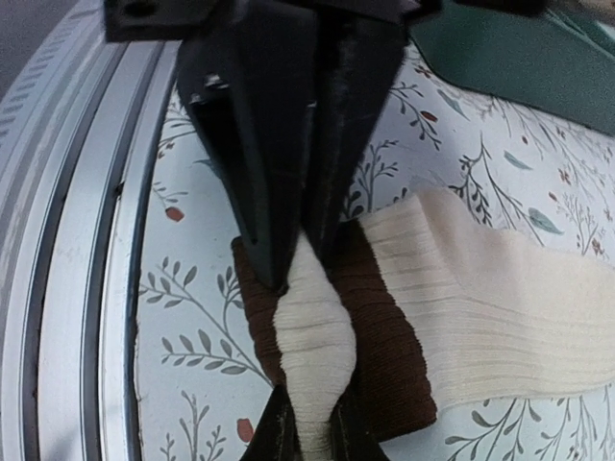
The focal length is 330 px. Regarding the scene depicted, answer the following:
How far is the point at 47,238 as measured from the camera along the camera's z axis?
0.364 ft

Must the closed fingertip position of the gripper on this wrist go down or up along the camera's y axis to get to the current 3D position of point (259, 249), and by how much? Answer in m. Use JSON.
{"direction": "up", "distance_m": 0.046}

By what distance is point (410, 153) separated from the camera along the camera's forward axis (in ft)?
0.543

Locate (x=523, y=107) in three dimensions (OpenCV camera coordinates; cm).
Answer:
(18.0, -10.2, 22.2)

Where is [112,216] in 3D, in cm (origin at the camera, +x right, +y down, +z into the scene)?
(-8.3, -0.5, 12.2)

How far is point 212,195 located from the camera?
5.29 inches

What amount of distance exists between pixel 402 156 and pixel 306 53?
0.364 ft

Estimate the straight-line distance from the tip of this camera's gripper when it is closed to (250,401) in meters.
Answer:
0.023

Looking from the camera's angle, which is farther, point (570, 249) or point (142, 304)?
point (570, 249)

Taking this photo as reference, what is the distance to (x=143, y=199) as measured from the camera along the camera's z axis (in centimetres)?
12.8

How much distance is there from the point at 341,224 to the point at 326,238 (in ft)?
0.093

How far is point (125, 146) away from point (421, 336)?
15.7cm

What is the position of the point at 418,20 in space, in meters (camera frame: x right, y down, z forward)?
(0.038, -0.071, 0.092)

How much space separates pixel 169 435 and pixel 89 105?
0.561 feet

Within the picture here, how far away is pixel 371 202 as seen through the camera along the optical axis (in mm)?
145

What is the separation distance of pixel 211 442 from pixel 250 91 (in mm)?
105

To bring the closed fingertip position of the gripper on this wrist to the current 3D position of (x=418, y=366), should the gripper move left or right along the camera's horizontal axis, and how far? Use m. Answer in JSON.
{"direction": "right", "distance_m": 0.034}

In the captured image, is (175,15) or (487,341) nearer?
(175,15)

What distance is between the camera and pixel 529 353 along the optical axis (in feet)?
0.389

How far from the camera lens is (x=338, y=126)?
80 millimetres

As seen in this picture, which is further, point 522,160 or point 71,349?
point 522,160

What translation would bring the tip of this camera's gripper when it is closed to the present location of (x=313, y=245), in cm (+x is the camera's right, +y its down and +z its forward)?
(0.0, -4.7, 0.4)

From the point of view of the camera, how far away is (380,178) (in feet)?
0.503

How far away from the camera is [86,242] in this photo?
0.374ft

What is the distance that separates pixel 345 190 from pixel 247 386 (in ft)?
0.236

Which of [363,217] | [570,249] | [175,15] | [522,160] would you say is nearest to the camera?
[175,15]

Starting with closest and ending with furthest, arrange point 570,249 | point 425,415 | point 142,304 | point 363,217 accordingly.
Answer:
point 425,415 → point 142,304 → point 363,217 → point 570,249
